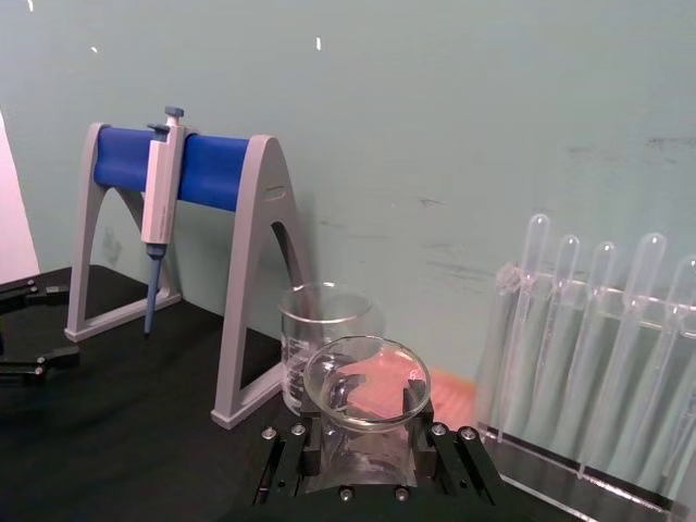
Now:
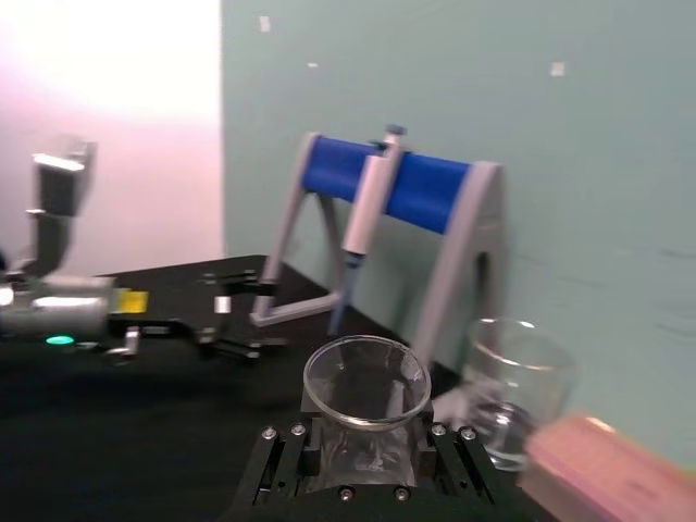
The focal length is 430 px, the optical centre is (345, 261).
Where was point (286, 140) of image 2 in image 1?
[82, 134]
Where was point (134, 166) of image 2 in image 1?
out of view
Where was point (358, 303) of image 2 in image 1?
[189, 296]
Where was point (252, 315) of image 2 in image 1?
[67, 331]
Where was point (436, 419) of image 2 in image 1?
[266, 390]
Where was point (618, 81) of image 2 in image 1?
[366, 52]
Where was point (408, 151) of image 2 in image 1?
[193, 133]
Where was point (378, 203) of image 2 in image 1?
[168, 189]
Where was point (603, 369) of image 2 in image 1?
[400, 310]
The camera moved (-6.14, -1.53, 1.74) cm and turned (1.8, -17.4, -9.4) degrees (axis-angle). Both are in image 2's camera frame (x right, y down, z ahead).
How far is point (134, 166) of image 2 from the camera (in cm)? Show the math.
In image 1: out of view, so can't triangulate
Estimated depth ≈ 96.5 cm
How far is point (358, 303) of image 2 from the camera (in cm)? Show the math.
In image 1: (189, 296)
Lens distortion: small
With the camera's turn undone = (189, 296) rotated by (-1.8, 17.4, 9.4) degrees = (321, 293)
Shift in x = 321 - 358 = -37 px
Pixels from centre = 321 - 345 = -24 px
Depth = (focal length * move right - pixels from centre * move ahead) / shift = (430 * (-6.14) - (-24) * 1.74) / (-37) = (-2640.2 - (-41.76)) / (-37) = -2598.44 / (-37) = 70.2 cm
